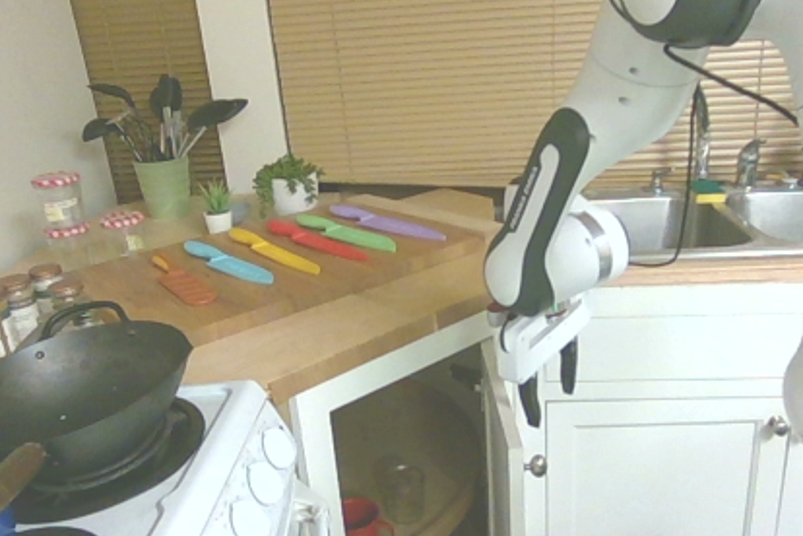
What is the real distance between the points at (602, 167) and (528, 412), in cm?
43.2
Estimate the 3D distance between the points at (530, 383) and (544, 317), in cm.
9.3
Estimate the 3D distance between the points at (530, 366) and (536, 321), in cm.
6.0
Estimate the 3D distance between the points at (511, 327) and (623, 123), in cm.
33.9
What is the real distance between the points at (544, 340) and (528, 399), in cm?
9.0
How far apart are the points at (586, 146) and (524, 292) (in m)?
0.183
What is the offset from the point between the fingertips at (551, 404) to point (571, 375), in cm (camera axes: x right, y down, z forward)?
2.9, -4.2, 0.5
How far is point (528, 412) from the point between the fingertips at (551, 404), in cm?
5.4
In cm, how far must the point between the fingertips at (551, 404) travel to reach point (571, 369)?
5.8
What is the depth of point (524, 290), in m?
0.849
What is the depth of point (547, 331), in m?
1.034
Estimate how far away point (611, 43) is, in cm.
69.3
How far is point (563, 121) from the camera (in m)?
0.746
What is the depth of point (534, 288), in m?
0.845
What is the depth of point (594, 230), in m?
0.884
